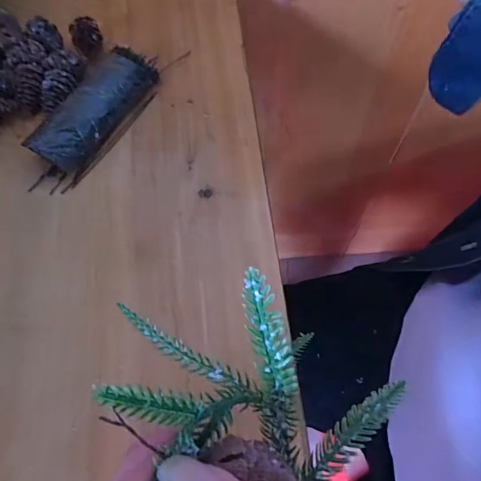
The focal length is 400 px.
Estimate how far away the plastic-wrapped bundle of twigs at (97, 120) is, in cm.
28.7
